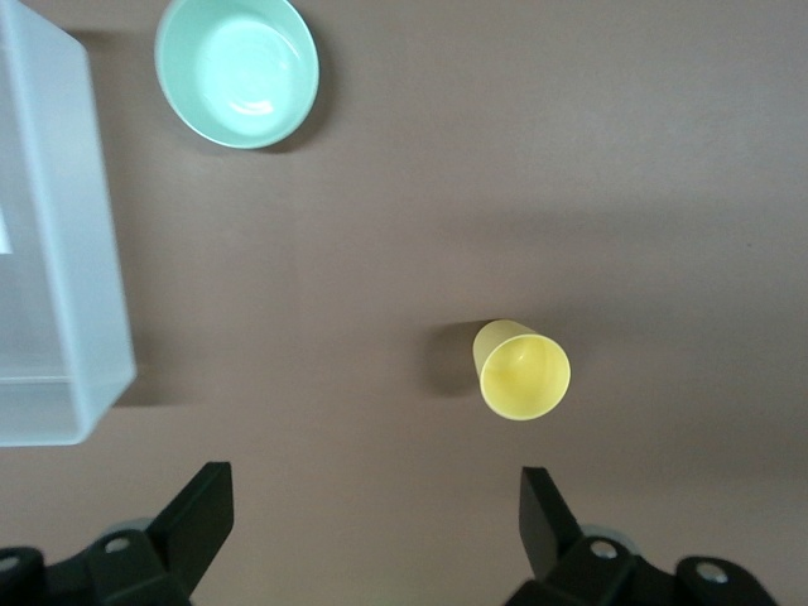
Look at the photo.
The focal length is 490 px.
Measured in the wrist cam image, the bowl near (236, 63)'s vertical distance from the end effector's aim line is 24.5 centimeters up.
Moving straight along its axis, the tool tip reaches the level of the bowl near (236, 63) after 26.5 centimeters.
Projected onto the approach axis, the distance from the fingertips to the cup near (523, 366) comes to 31.0 centimeters.
